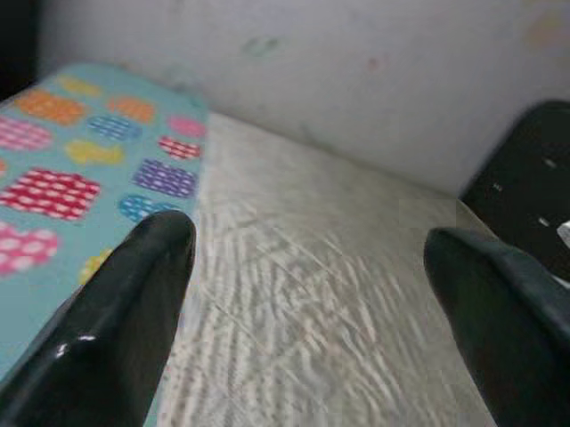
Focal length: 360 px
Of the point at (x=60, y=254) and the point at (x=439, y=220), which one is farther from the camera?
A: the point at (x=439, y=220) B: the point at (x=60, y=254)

A: the point at (x=439, y=220)

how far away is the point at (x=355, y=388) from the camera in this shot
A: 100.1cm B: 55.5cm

B: 55.5cm

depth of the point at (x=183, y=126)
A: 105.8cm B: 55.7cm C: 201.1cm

A: 105.8cm

